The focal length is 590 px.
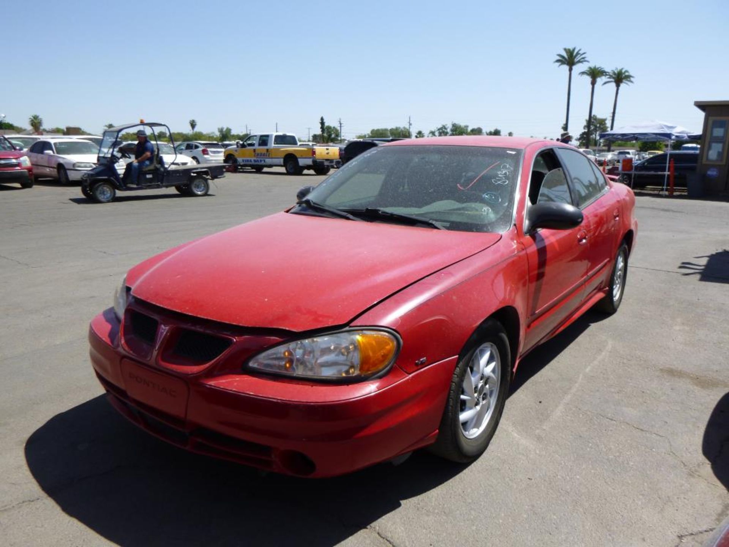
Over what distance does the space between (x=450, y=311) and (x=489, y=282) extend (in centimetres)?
39

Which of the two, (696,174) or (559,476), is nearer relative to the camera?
(559,476)

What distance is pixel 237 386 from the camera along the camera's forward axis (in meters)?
2.29

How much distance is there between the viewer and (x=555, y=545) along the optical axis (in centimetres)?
239

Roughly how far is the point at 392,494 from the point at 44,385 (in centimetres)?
241

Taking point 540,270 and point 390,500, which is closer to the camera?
point 390,500

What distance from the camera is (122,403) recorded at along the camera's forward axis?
284 cm

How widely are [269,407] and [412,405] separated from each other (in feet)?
1.93

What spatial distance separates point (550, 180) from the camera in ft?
13.5

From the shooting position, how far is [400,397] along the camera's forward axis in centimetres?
237

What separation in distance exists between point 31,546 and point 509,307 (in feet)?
7.77

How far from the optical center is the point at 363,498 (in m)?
2.69

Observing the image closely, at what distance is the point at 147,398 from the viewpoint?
8.34ft

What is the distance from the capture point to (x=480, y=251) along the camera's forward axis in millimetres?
3043

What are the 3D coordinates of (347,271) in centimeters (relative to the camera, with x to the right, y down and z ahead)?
(-8, -1, 272)

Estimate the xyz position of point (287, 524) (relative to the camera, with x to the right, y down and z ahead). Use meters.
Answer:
(-0.32, 1.05, 2.49)

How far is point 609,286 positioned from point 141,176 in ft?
42.0

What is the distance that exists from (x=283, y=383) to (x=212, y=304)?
0.49 metres

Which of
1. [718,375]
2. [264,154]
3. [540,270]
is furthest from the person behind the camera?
[264,154]

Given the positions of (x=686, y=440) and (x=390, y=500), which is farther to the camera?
(x=686, y=440)

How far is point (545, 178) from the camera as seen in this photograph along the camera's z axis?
13.3 feet

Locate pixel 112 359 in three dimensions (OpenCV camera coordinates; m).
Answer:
(-1.16, 0.40, 2.72)

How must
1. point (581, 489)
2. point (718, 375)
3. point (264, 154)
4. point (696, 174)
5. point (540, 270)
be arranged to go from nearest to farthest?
point (581, 489)
point (540, 270)
point (718, 375)
point (696, 174)
point (264, 154)
